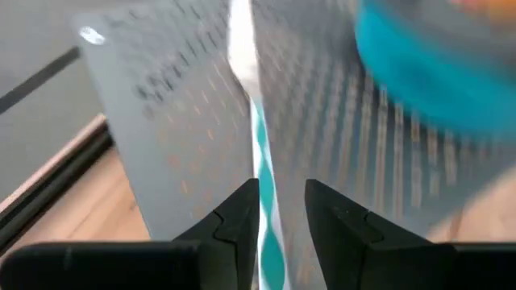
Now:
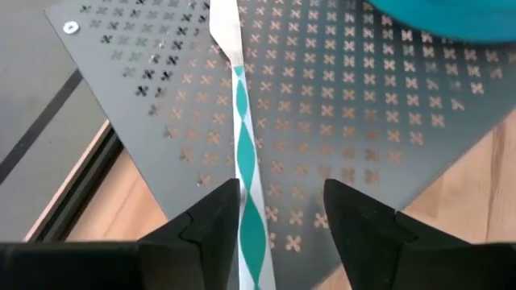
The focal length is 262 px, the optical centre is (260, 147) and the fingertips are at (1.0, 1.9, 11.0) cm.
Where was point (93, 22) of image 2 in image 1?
[120, 39]
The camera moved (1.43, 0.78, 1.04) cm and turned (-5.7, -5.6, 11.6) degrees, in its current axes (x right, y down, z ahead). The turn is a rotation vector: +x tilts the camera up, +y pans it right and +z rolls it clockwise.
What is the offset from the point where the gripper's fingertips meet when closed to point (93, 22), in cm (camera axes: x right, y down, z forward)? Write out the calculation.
Match in image 1: (120, 39)
Lens distortion: small
Corrected for the turn = (120, 39) rotated by (5.7, 5.6, -11.6) degrees = (126, 42)
Disparity in x = 126 - 93 = 33 px
Pixels from centre = 126 - 260 = -134 px
Depth = (focal length * move right - pixels from centre * move ahead) / disparity = (262 * 1.43 - (-134) * 1.04) / 33 = (374.66 - (-139.36)) / 33 = 514.02 / 33 = 15.6 cm
Right of the camera ~ -10.1 cm
Down from the camera ~ -7.5 cm
From the fingertips = (right, down, depth) - fingertips = (-10.1, -7.5, 15.6) - (1.0, 1.9, 11.0) = (-11.1, -9.4, 4.6) cm
Between the fingers? no
